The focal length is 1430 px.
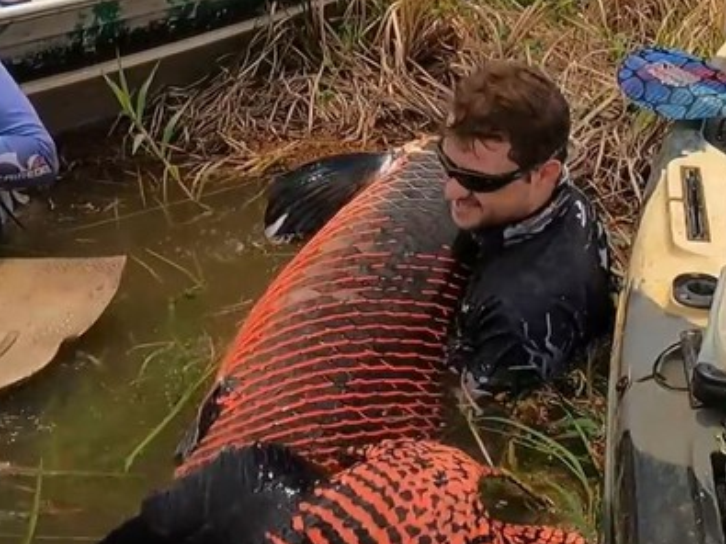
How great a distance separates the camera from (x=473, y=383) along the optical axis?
151 inches

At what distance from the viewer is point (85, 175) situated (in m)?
5.53

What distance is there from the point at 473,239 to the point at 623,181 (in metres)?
1.39

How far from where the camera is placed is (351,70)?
6.02 m

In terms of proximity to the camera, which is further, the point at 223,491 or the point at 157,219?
the point at 157,219

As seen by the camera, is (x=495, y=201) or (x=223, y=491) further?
(x=495, y=201)

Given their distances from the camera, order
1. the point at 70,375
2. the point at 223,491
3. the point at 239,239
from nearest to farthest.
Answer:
1. the point at 223,491
2. the point at 70,375
3. the point at 239,239

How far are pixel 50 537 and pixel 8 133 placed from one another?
157 cm

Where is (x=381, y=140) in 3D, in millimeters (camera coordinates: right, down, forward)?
(74, -531, 5806)

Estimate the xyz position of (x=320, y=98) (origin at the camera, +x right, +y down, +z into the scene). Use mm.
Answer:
(-175, -718, 5929)

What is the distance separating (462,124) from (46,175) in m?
1.52

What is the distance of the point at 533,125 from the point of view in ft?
12.3

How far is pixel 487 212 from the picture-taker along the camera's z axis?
3836 mm

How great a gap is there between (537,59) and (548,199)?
1951 millimetres

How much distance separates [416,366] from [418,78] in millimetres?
2655

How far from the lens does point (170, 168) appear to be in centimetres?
555

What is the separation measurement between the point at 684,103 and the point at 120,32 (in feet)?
7.70

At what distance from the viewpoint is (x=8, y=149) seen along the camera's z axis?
448 centimetres

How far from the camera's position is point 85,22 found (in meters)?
5.29

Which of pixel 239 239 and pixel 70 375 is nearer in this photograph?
pixel 70 375

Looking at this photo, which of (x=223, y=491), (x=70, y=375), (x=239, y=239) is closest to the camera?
(x=223, y=491)

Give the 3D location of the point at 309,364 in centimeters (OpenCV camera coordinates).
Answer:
(-12, 22, 335)

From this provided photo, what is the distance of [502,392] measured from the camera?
3902 mm
